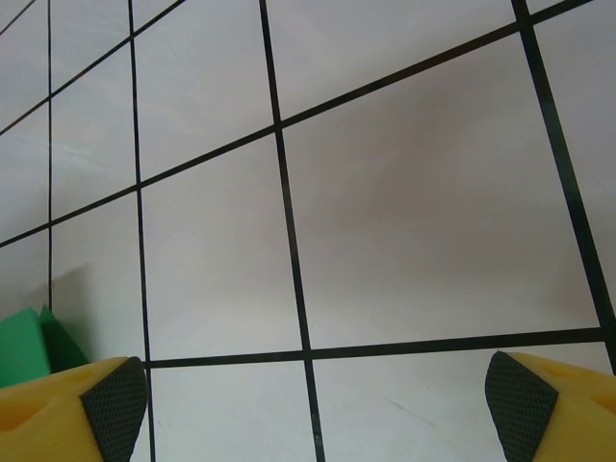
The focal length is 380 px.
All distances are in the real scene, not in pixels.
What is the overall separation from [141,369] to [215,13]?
0.186 meters

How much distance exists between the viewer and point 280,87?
0.571 ft

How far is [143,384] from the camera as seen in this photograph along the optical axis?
94mm

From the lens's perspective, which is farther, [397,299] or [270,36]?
[270,36]

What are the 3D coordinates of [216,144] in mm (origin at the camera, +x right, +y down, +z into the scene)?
(-46, -45, 191)

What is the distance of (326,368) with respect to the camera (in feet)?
0.488

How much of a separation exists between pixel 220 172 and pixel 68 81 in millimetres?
178

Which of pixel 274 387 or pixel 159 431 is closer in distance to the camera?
pixel 274 387

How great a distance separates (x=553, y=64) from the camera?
119 mm

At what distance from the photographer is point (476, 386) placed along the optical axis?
121 millimetres

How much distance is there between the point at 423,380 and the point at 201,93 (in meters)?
0.172

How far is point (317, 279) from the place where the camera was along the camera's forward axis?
15.5cm

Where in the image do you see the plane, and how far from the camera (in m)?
[23, 346], 0.228 m

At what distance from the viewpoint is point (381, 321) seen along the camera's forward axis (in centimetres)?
13.9

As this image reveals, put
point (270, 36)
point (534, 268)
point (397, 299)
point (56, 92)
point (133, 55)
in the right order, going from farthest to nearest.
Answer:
point (56, 92)
point (133, 55)
point (270, 36)
point (397, 299)
point (534, 268)

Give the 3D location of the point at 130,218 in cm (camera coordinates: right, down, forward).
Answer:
(-10.4, -0.9, 22.1)

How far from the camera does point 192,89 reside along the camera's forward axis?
0.204 meters

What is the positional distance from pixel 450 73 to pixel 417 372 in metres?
0.106
